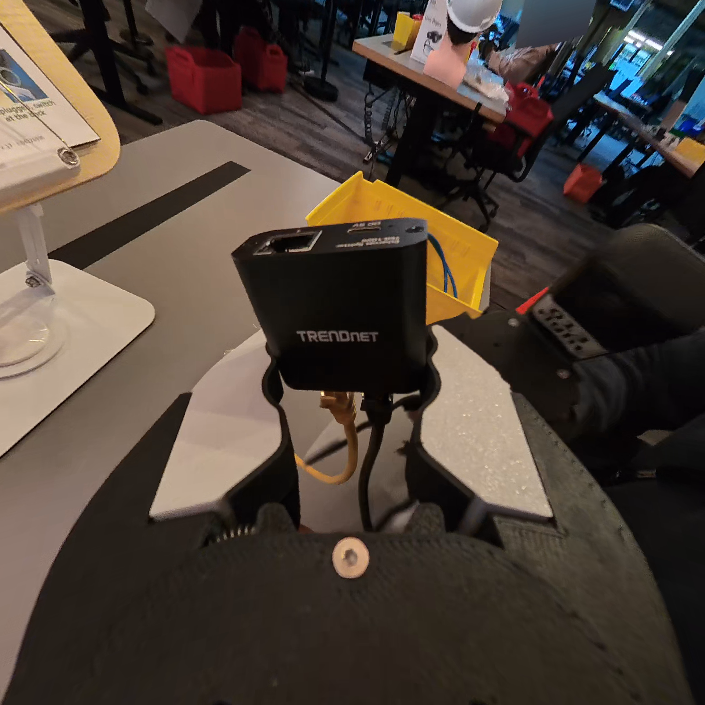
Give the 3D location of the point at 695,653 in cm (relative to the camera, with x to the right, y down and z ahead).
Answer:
(22.7, 19.9, 19.6)

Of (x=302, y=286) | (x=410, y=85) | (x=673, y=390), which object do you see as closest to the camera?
(x=302, y=286)

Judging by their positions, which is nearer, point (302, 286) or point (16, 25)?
point (302, 286)

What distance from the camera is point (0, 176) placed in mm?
199

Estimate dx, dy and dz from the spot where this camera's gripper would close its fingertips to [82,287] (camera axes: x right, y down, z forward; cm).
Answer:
(-32.9, -6.9, 21.8)

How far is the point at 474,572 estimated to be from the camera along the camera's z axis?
0.047 meters

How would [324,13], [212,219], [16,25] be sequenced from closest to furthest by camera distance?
[16,25]
[212,219]
[324,13]

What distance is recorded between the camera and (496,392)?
3.48 inches

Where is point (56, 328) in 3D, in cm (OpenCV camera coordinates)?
(-32.1, -2.7, 32.1)

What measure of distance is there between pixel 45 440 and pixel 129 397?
69mm

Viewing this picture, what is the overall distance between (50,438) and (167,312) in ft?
0.568

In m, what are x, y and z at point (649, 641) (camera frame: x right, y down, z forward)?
(0.043, 0.042, 0.043)

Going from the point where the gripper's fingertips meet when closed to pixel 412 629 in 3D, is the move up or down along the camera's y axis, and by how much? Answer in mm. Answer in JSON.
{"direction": "down", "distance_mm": 49}

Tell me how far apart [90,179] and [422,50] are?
1874 millimetres

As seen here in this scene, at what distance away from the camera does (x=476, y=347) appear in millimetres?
177

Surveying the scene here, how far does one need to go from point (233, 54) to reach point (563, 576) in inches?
153.85

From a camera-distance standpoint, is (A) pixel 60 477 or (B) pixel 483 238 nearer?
(A) pixel 60 477

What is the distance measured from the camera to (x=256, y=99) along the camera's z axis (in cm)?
260.6

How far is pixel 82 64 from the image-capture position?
205.8cm

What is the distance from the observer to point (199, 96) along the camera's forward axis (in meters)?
2.065

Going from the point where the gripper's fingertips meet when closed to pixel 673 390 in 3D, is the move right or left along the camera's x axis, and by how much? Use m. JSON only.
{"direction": "right", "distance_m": 0.334}

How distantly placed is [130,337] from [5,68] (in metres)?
0.229

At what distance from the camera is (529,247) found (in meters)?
2.531

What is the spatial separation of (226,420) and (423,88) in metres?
1.816

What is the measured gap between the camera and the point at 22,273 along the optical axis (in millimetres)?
347

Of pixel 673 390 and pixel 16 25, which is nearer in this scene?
pixel 16 25

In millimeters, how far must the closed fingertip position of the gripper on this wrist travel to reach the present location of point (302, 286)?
58
